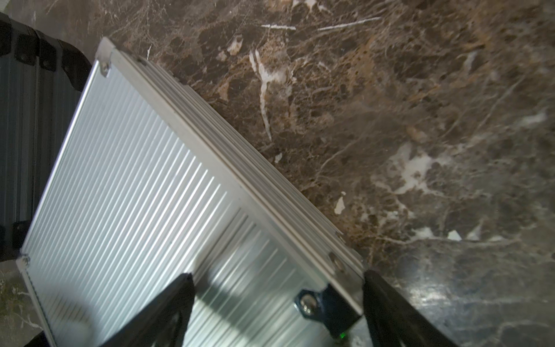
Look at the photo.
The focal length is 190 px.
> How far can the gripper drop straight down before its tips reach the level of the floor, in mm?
approximately 50 mm
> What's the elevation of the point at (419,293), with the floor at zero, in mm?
approximately 0 mm
